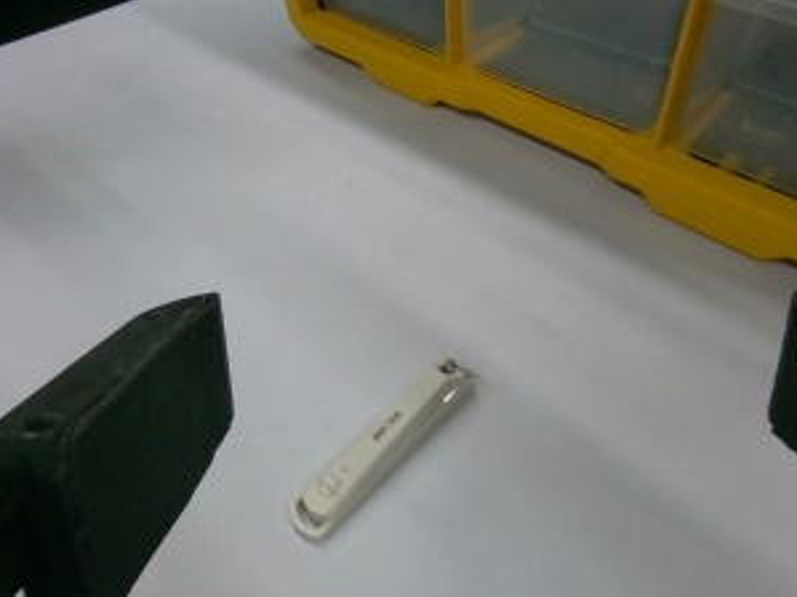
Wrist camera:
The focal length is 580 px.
> How wide must the gripper open to fit around the slim white nail clipper, in m?
I'd put it at 0.014 m.
> Can you tell how far the slim white nail clipper is from the camera, in m?
About 0.173 m.
> What does the slim white nail clipper measure lengthwise, in m?
That's around 0.069 m.
